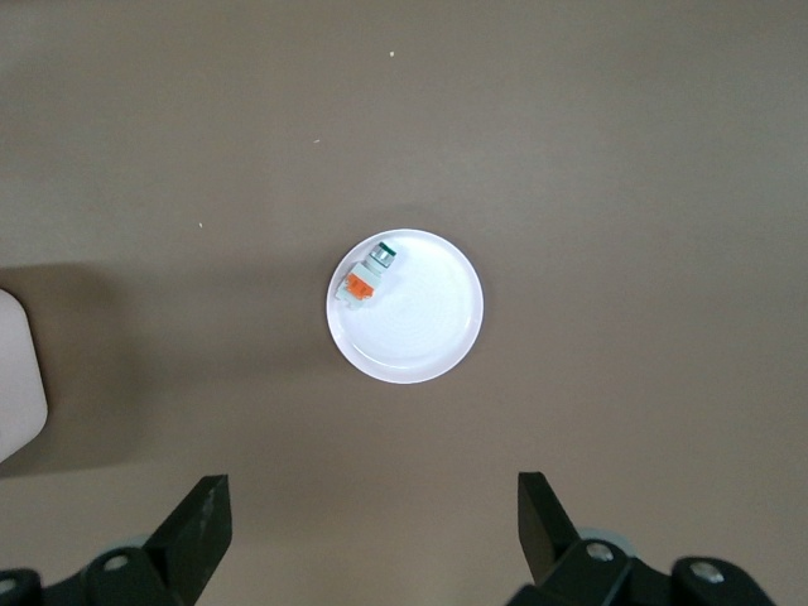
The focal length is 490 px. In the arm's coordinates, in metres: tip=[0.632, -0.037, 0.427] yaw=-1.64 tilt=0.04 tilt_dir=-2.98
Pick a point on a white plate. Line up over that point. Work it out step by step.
White plate: pixel (417, 327)
Spot straight below the gripper: (391, 300)
Gap right in the picture: about 0.030 m
Gap up in the picture: about -0.034 m
Picture right, in the arm's axes = (cos(yaw), sin(yaw)) = (cos(-1.64), sin(-1.64)) = (-0.069, -0.998)
Picture up, in the arm's axes = (-sin(yaw), cos(yaw)) = (0.998, -0.069)
Move = gap right * picture right + gap up * picture up = 0.030 * (-0.069, -0.998) + (-0.034) * (0.998, -0.069) = (-0.036, -0.028) m
Target = tip + move = (0.632, -0.037) + (-0.036, -0.028) = (0.596, -0.065) m
Length of the move = sqrt((-0.036)^2 + (-0.028)^2) = 0.046 m
Lined up already (within 0.02 m)? 0.046 >= 0.02, so no
